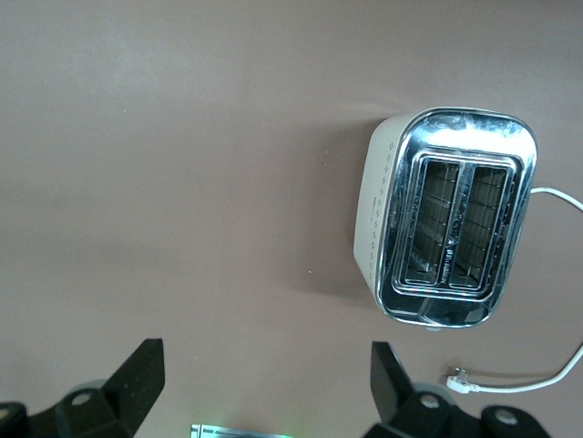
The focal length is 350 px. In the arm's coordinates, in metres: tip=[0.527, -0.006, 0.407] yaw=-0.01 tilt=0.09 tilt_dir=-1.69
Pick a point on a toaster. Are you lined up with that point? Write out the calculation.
Toaster: pixel (448, 175)
Spot straight below the gripper: (286, 206)
Offset right in the picture: about 0.187 m
Offset up in the picture: about 0.060 m
Picture right, in the arm's axes = (cos(yaw), sin(yaw)) = (cos(-0.01), sin(-0.01)) = (1.000, -0.010)
Picture up, in the arm's axes = (-sin(yaw), cos(yaw)) = (0.010, 1.000)
Move = offset right * picture right + offset up * picture up = 0.187 * (1.000, -0.010) + 0.060 * (0.010, 1.000) = (0.188, 0.058) m
New position = tip + move = (0.527, -0.006) + (0.188, 0.058) = (0.715, 0.052) m
Distance to move = sqrt(0.188^2 + 0.058^2) = 0.197 m
Lined up (within 0.02 m)? 0.197 >= 0.02, so no
